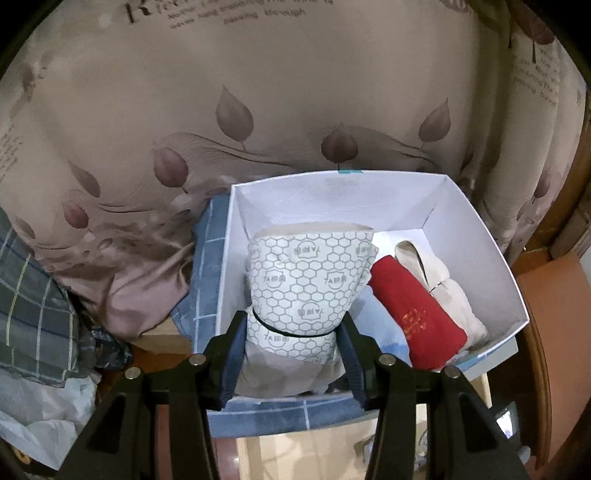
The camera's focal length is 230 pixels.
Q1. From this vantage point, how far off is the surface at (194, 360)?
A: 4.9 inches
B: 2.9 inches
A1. B

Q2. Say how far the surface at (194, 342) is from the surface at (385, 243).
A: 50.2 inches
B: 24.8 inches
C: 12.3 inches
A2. C

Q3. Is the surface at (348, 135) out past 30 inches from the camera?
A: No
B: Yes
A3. A

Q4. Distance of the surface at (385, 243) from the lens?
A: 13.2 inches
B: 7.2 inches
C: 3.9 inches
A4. A

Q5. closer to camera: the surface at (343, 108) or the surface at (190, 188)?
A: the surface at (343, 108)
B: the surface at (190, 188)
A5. A

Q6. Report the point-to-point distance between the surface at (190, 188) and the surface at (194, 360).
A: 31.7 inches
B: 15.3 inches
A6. B

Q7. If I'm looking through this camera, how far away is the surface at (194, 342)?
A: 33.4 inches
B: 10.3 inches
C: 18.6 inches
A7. B

